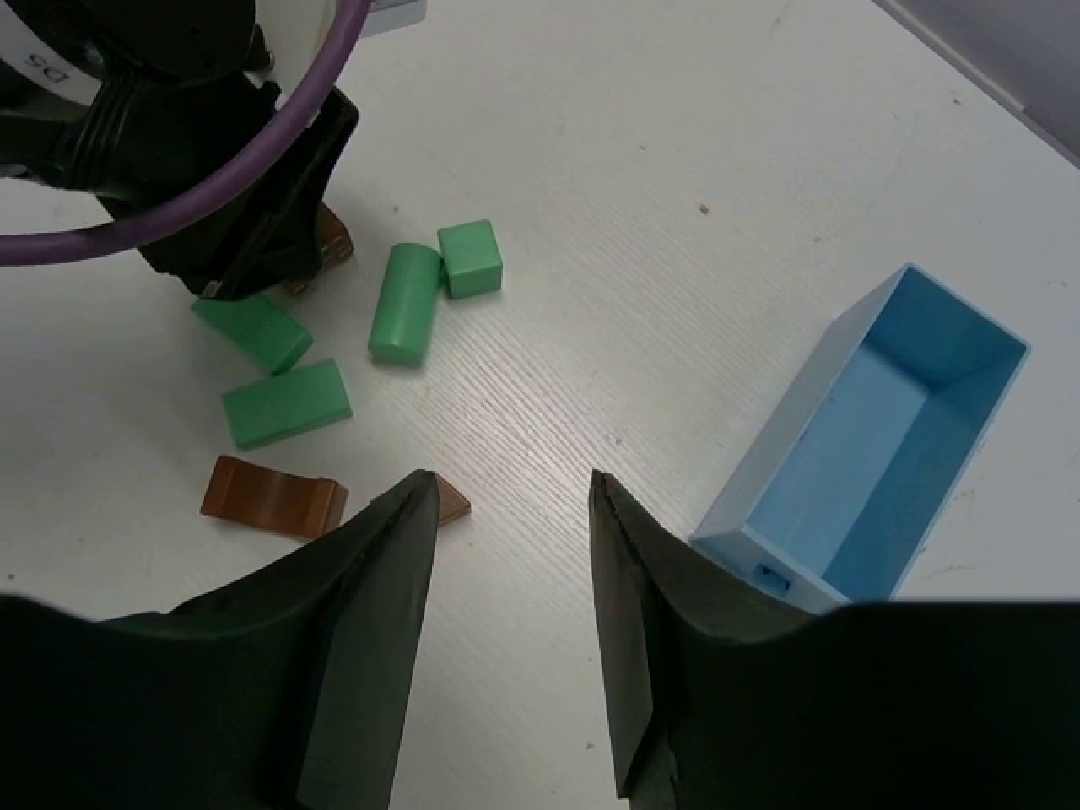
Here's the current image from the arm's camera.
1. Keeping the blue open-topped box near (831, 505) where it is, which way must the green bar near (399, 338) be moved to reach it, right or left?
right
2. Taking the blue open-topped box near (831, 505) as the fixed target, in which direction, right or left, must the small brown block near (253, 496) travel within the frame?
right
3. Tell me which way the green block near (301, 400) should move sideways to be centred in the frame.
right
